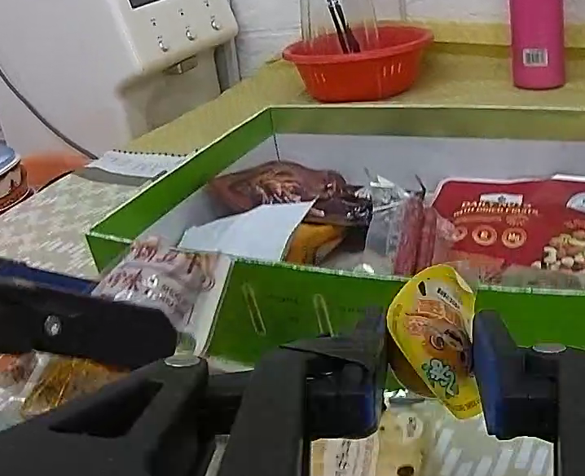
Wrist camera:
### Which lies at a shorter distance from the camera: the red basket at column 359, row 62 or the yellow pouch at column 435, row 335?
yellow pouch

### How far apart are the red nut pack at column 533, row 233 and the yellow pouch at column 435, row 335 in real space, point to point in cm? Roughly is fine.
22

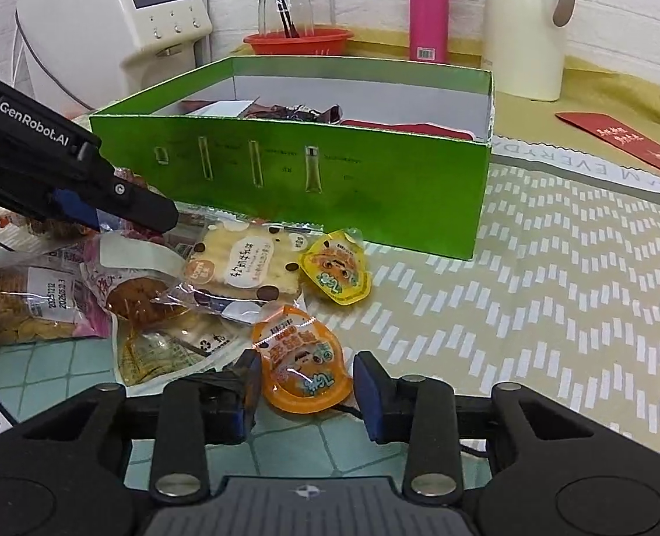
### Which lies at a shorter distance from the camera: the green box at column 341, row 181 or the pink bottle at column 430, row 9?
green box

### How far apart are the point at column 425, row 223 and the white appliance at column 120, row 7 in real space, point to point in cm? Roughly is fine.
72

